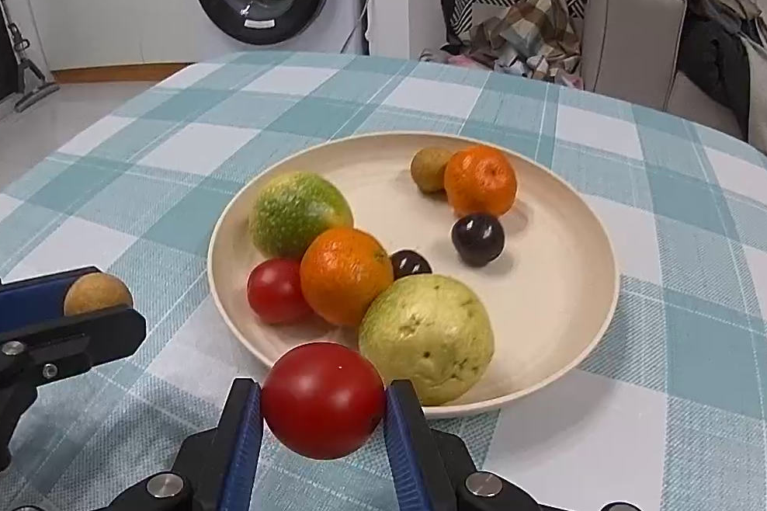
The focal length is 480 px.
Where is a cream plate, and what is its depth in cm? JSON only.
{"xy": [551, 290], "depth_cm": 21.4}
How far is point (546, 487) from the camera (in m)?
0.150
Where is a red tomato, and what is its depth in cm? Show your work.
Location: (322, 395)
Opposite edges: (272, 367), (372, 432)
Size in the image = √((372 − 272)² + (432 − 367)²) = 119 px
Real size ≈ 3.0 cm
Distance = focal length × real size / size in the image = 480 × 3.0 / 119 = 12.1 cm
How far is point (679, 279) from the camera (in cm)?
21.3
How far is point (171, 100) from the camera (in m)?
0.453
